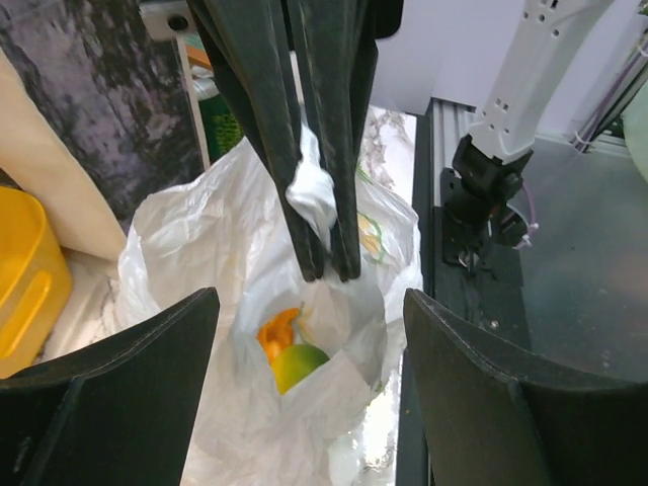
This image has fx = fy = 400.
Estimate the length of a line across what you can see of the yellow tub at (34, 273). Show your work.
Actual size ≈ 15.1 cm
Edge pixels: (35, 199), (35, 355)
Apparent size = 355 - 199 = 156 px
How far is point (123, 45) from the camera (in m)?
0.328
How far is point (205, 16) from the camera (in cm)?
10.0
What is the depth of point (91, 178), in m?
0.344
